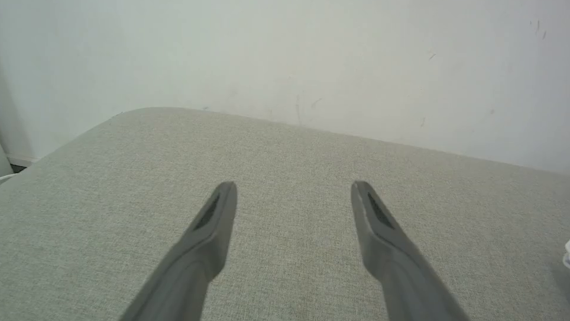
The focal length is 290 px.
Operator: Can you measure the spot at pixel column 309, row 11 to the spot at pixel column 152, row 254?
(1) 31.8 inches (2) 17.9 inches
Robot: (2)
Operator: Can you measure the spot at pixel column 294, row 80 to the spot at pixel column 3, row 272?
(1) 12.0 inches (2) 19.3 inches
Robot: (2)
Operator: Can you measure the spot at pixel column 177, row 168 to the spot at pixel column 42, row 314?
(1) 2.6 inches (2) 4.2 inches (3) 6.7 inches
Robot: (3)
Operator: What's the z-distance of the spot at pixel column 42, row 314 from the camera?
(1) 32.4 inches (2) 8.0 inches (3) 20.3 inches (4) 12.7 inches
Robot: (2)
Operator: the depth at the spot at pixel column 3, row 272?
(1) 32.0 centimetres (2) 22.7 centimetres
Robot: (2)
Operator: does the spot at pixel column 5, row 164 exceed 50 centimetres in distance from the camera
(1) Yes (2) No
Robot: (1)
